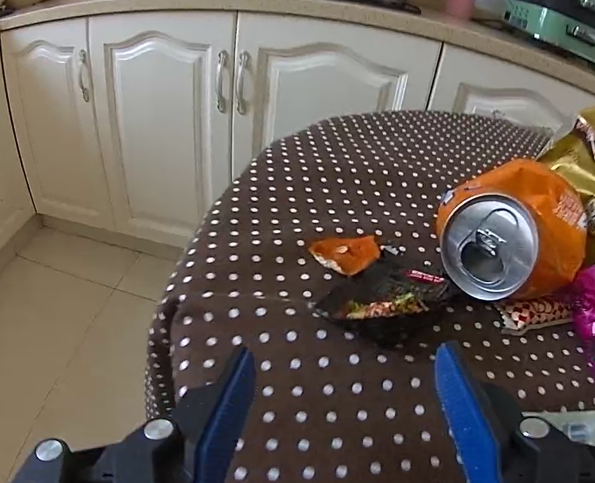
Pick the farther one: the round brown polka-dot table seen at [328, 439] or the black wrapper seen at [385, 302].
The black wrapper.

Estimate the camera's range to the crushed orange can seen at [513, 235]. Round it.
16 cm.

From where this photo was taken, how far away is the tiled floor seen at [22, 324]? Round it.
95 cm.

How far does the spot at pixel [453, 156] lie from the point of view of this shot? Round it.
33 cm.

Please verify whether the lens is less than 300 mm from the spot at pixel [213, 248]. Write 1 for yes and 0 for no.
1

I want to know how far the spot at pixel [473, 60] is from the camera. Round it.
63 cm.

